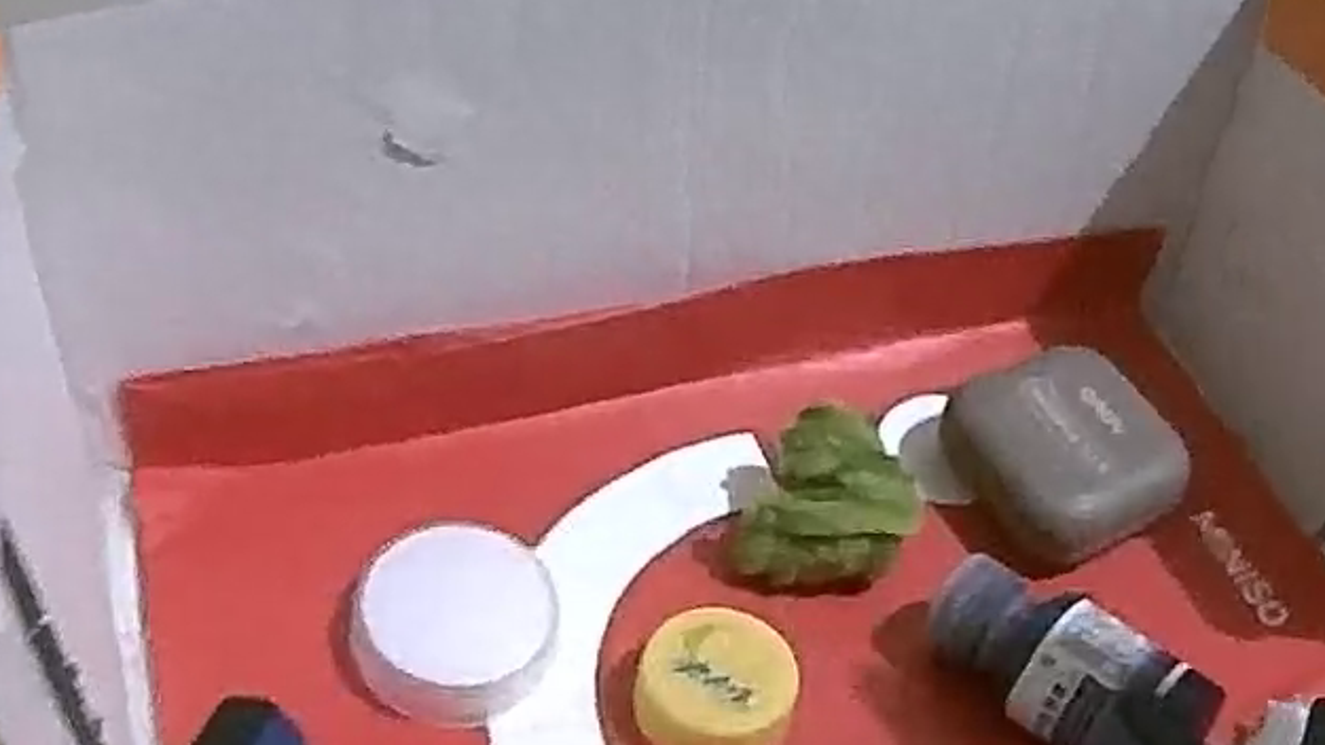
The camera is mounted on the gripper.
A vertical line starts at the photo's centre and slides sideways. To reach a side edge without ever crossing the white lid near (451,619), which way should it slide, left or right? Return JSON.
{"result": "right"}
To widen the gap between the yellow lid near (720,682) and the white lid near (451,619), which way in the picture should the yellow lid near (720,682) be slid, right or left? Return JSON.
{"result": "right"}
